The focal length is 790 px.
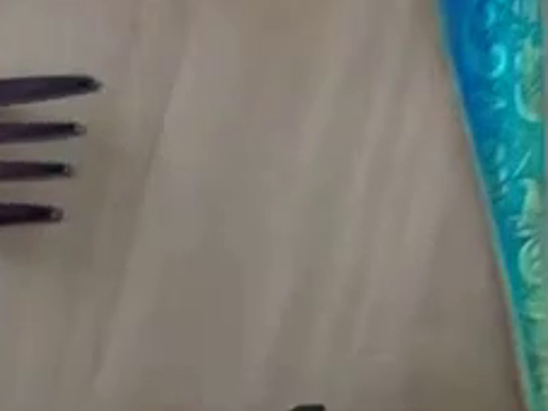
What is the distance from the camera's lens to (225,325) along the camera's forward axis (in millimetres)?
119

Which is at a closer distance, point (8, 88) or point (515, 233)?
point (515, 233)

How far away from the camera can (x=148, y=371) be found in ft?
0.392

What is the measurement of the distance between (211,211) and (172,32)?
31 mm

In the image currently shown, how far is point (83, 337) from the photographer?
12.3 centimetres

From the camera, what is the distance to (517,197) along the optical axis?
0.372 feet

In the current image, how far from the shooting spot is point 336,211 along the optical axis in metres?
0.121

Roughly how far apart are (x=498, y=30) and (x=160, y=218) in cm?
6.0

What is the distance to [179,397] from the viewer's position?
11.7 cm

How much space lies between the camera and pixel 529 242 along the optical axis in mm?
111

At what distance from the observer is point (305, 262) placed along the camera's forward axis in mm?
120

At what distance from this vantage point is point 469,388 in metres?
0.109

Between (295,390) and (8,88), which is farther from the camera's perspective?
(8,88)

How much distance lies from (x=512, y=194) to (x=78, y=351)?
7.0 centimetres

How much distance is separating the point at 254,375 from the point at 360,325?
0.017 meters

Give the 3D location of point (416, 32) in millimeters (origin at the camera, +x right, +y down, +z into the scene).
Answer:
(23, -27, 127)

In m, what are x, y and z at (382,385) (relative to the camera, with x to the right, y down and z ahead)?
(0.016, 0.026, 0.112)

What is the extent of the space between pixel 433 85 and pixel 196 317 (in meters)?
0.051

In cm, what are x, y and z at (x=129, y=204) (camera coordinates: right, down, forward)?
(-2.2, 0.0, 12.8)

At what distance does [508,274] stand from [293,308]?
0.032 m
